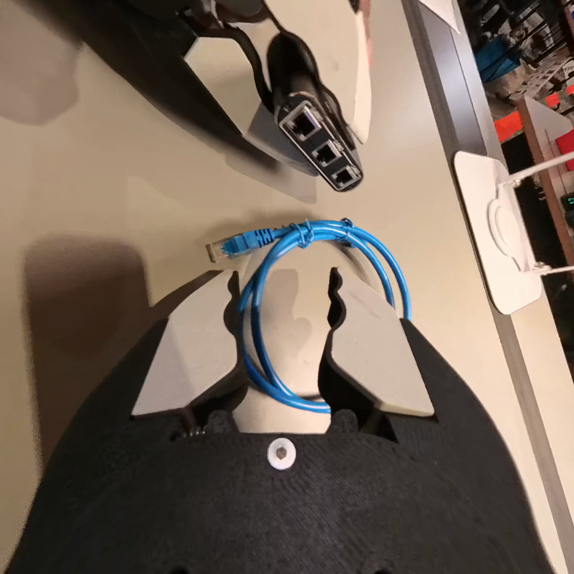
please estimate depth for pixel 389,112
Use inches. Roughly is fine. 11 in.
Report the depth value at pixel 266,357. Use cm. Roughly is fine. 15 cm.
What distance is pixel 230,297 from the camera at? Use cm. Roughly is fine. 10 cm.
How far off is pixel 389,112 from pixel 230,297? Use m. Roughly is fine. 0.30 m.
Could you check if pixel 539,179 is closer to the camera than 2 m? Yes.
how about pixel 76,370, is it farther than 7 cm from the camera Yes.
